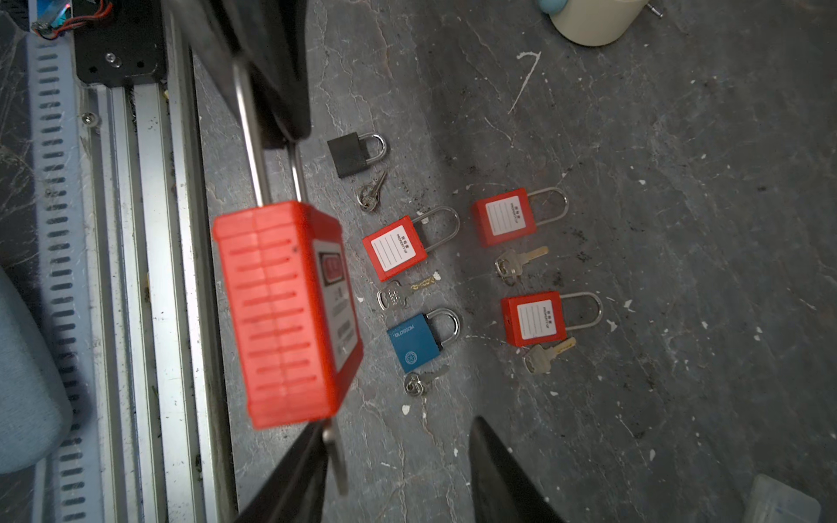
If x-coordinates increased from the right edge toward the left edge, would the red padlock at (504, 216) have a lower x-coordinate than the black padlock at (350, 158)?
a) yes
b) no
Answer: a
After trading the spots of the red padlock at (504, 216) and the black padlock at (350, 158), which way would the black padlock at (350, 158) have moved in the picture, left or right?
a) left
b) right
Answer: b
